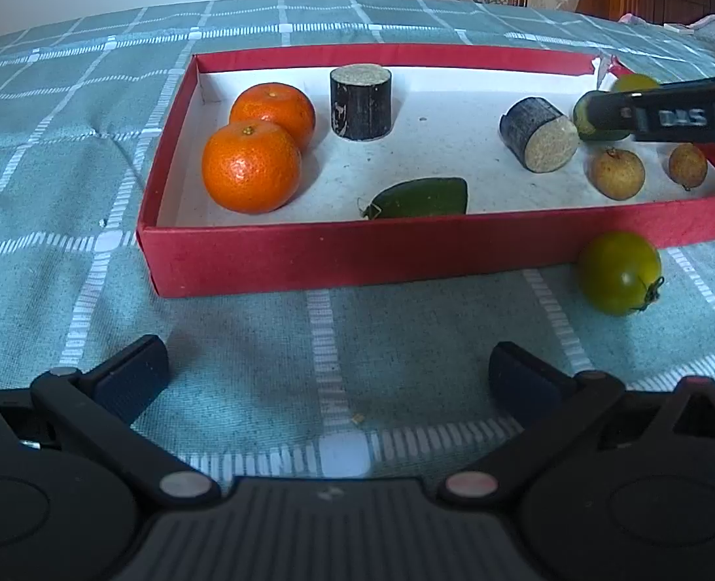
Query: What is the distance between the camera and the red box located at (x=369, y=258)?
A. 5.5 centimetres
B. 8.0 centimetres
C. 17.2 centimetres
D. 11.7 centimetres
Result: C
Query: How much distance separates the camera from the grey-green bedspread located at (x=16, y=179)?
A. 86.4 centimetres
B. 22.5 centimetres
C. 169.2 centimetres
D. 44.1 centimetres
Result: B
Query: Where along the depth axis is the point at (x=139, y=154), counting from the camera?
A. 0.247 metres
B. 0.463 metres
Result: A
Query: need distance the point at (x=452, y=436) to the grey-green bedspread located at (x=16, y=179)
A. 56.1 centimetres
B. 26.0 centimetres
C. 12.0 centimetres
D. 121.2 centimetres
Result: B
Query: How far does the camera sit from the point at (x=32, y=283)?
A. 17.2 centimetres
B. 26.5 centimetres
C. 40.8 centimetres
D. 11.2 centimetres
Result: A
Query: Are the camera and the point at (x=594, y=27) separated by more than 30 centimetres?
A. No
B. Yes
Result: B
